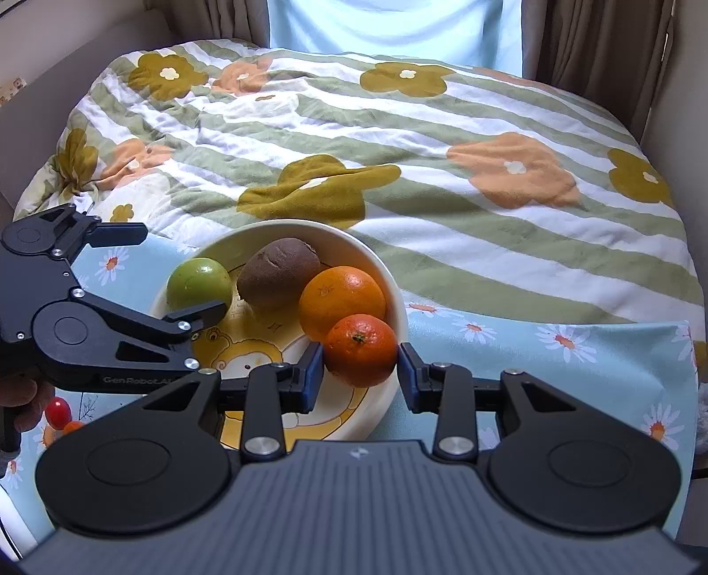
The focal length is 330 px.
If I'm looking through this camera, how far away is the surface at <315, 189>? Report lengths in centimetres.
56.8

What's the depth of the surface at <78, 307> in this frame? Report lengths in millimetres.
120

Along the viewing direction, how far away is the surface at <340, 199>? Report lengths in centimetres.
54.9

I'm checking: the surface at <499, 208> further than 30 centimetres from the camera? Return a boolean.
true

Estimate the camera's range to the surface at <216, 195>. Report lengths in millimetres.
614

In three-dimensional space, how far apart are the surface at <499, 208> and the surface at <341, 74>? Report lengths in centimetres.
65.3

